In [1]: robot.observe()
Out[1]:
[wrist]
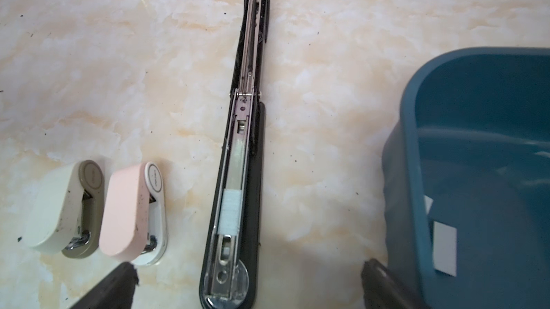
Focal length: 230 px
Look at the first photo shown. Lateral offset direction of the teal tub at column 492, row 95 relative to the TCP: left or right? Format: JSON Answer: {"result": "right"}
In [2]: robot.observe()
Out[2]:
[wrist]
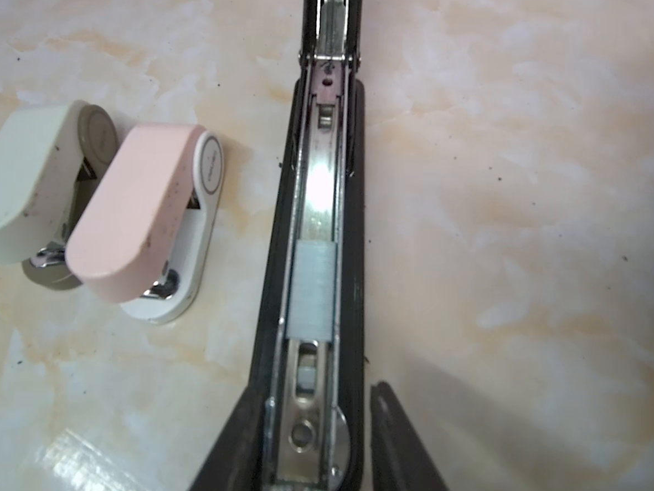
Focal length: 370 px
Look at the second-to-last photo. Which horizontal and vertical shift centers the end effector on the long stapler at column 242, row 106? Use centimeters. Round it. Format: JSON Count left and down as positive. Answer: {"left_cm": 0, "down_cm": -3}
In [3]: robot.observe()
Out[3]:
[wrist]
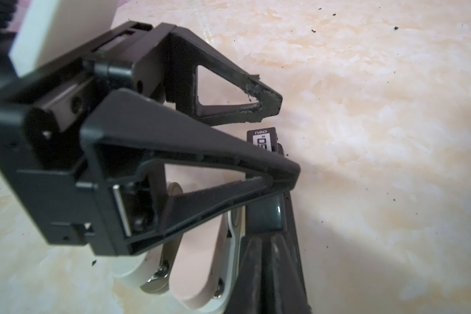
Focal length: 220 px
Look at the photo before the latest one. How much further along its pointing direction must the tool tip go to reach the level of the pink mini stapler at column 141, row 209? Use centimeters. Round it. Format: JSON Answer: {"result_cm": 3}
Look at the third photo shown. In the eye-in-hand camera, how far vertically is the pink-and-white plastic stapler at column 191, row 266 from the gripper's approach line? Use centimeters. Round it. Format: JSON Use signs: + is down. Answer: {"down_cm": 3}
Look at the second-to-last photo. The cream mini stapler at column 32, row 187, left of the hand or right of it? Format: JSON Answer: {"result": "left"}
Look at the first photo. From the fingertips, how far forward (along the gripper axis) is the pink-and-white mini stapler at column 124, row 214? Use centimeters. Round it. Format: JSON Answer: {"result_cm": 5}
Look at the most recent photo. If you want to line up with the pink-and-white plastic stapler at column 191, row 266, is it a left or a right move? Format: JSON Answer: {"result": "left"}
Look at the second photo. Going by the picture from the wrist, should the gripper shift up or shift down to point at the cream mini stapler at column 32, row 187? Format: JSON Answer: {"result": "up"}
